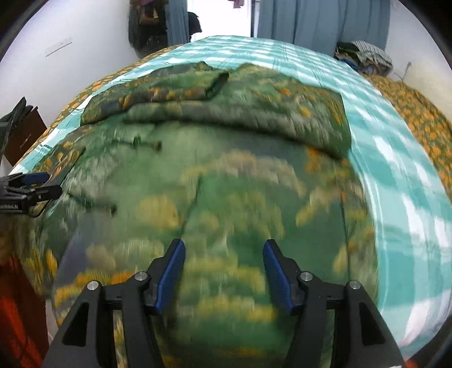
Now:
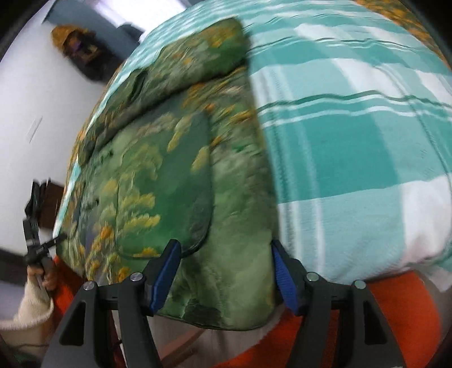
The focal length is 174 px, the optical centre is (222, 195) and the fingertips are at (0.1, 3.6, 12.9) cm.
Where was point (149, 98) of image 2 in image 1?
[256, 120]
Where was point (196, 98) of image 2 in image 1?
[321, 170]
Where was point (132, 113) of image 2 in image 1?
[220, 118]
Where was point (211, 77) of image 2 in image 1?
[327, 151]
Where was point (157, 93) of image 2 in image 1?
[273, 123]
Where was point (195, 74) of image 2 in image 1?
[321, 140]
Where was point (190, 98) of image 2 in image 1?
[314, 164]
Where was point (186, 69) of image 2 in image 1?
[313, 125]
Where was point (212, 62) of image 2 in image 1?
[337, 141]
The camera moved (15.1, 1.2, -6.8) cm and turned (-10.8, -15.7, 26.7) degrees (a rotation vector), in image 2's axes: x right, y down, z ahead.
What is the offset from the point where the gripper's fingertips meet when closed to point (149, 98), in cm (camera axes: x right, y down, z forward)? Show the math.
Match in image 1: (256, 120)
Lens distortion: too large to triangulate
Depth by eye ~ 22.6 cm
Right of the camera ~ -11.7 cm
Down from the camera ~ -15.3 cm
From the fingertips = (right, down, depth) - fingertips = (-11.7, -15.3, 22.6) - (0.1, 3.6, 12.9) = (-11.8, -18.9, 9.7) cm
Between the fingers? no
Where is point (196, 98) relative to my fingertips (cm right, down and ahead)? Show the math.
Match in image 1: (321, 170)
Lens distortion: too large to triangulate
Depth by eye ~ 18.9 cm
Right of the camera ~ -3.2 cm
Down from the camera ~ -12.0 cm
From the fingertips = (right, down, depth) - fingertips = (-3.2, -12.0, 18.9) - (0.1, 3.6, 12.9) = (-3.3, -15.6, 6.0) cm
Between the fingers? no
